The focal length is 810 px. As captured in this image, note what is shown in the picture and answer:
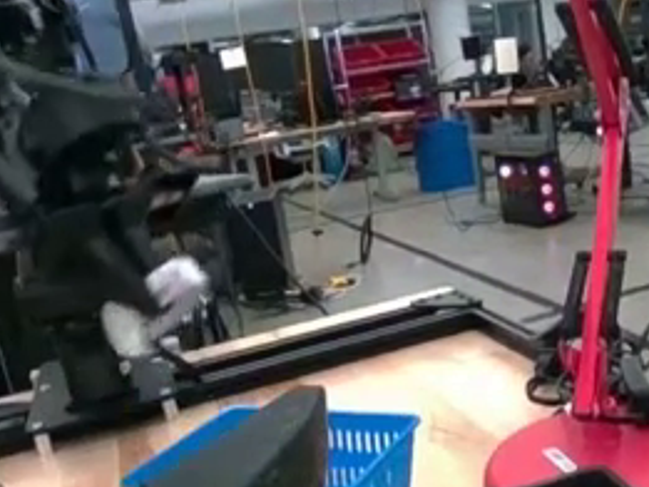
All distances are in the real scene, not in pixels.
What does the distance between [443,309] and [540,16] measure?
4.838 metres

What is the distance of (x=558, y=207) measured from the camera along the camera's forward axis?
5.023 m

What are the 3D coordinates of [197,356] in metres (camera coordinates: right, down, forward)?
(-0.125, 0.115, 0.839)

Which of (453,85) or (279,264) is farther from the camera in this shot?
(453,85)

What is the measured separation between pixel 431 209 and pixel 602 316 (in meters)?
5.301

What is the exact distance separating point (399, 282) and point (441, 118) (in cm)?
171.7

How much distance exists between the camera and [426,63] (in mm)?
5284

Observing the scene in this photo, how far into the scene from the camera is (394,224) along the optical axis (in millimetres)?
5448

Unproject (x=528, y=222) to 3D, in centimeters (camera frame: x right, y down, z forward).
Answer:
(134.1, -13.8, 517.2)

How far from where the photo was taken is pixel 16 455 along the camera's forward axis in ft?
2.369

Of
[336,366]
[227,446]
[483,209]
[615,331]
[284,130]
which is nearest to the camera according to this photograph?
[227,446]

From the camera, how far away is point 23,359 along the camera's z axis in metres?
1.254

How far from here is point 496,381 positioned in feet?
2.232

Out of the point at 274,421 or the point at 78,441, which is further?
the point at 78,441

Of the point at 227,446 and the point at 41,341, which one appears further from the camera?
the point at 41,341

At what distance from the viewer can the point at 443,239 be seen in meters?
5.053

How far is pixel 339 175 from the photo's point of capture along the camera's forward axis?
5578 millimetres

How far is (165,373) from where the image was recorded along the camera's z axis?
2.541 ft

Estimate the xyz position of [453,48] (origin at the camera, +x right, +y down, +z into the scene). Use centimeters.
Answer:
(86.3, -127.7, 530.5)

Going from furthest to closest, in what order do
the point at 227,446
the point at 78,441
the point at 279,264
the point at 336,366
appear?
the point at 279,264
the point at 336,366
the point at 78,441
the point at 227,446

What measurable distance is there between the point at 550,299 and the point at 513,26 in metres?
2.486

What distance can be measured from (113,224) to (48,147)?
0.057 meters

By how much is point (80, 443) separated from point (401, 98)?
4.805m
